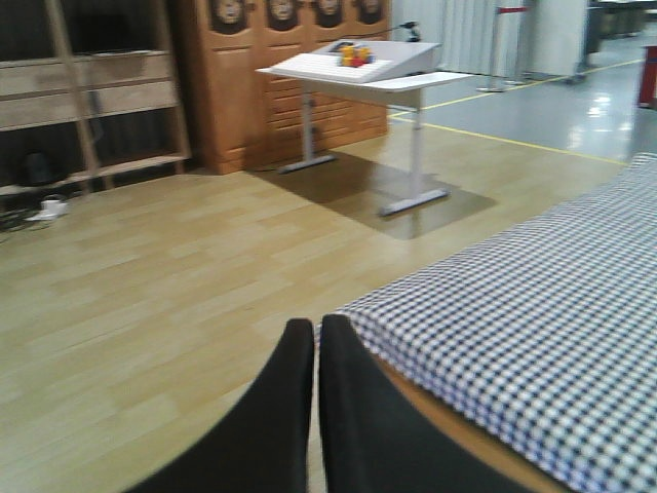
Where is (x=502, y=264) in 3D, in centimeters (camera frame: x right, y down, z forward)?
(39.4, 8.3, 108.4)

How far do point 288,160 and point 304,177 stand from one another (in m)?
0.433

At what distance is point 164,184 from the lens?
327.2 cm

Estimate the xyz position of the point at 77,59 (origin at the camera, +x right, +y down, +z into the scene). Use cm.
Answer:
(-132.8, -92.6, 285.4)

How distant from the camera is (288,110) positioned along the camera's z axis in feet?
11.868

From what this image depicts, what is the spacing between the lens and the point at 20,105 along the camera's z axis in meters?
2.760

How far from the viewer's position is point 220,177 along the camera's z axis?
337.0 cm

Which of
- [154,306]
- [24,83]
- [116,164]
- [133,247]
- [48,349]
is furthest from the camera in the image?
[116,164]

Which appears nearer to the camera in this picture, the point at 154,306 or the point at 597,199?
the point at 597,199

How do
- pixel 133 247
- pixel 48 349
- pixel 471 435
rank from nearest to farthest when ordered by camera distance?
1. pixel 471 435
2. pixel 48 349
3. pixel 133 247

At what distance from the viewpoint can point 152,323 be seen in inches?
72.63

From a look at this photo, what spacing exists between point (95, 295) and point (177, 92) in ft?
5.446

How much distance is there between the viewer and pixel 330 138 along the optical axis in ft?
12.951

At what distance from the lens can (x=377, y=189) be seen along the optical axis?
3060 millimetres

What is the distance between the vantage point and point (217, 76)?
3185 millimetres

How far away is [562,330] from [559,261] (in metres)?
0.247

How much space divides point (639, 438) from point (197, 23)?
2983 millimetres

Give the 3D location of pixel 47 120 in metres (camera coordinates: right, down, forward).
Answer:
(-1.500, -0.585, 2.865)

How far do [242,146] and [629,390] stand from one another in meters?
2.983

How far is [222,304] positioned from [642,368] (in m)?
1.448

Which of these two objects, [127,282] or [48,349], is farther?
[127,282]

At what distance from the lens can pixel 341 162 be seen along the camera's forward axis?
3581 millimetres

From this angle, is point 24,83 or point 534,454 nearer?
point 534,454
